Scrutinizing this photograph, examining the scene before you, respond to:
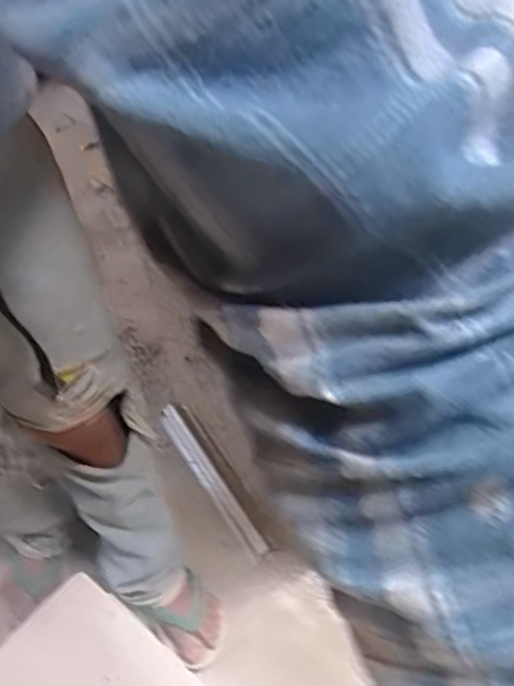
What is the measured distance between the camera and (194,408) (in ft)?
4.072

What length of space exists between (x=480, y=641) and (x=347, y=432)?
45 mm

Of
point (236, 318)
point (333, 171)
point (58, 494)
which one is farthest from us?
point (58, 494)

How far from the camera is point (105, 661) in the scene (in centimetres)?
72.9

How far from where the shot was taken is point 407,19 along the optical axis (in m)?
0.104

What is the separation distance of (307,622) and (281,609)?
4.8 cm

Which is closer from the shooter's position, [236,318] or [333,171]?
[333,171]

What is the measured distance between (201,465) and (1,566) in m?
0.365

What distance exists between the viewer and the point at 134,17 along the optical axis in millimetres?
99

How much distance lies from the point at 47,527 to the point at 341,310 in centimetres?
102.0

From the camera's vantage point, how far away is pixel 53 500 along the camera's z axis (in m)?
1.027

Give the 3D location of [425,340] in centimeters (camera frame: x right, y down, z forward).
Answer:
(2.9, 0.0, 11.0)

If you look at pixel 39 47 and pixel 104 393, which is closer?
pixel 39 47

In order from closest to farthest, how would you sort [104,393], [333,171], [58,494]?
[333,171], [104,393], [58,494]

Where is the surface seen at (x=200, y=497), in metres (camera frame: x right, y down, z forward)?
(-0.096, 0.280, 1.123)

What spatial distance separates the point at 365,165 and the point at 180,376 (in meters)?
1.196

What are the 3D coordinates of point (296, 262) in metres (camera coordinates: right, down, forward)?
(0.008, -0.013, 0.118)

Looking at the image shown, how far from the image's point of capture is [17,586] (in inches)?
40.98

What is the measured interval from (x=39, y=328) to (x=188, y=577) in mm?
649

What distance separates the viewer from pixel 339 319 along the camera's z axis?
0.115 metres

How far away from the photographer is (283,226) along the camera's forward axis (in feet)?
0.362

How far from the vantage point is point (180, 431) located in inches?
47.35
